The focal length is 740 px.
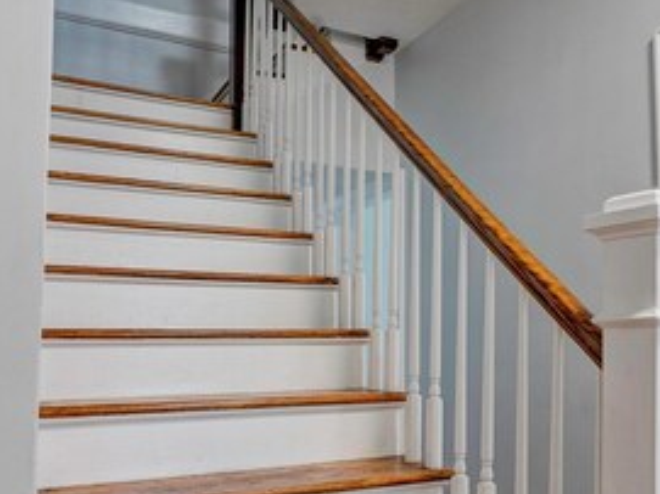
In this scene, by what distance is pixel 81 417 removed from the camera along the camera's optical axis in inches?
69.9

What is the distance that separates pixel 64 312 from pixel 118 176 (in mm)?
797

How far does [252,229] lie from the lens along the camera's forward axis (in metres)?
2.66

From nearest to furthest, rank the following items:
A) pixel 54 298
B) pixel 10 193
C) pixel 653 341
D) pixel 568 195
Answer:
pixel 10 193 → pixel 653 341 → pixel 54 298 → pixel 568 195

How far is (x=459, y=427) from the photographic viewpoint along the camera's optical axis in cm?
177

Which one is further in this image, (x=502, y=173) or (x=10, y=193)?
(x=502, y=173)

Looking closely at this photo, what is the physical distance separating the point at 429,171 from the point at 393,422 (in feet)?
2.34

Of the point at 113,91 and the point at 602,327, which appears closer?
the point at 602,327

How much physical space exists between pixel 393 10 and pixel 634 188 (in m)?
1.67

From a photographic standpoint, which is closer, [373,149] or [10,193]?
[10,193]

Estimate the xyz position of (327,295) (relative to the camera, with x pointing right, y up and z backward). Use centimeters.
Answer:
(1, -16, -247)

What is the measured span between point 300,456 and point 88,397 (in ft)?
1.80

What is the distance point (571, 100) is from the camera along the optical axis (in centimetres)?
261

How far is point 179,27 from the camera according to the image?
4.88 m

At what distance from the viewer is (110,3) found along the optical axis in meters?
4.73

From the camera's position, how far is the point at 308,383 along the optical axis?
7.20 feet

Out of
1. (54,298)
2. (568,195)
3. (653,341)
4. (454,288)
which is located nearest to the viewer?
(653,341)

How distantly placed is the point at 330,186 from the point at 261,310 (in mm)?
510

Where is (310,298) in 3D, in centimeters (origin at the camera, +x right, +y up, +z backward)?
(-5, -17, -245)

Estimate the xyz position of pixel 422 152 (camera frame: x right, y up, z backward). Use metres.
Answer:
(0.24, 0.24, -1.88)

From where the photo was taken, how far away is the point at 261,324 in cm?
237

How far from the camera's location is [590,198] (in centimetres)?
247

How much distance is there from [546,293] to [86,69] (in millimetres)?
3851
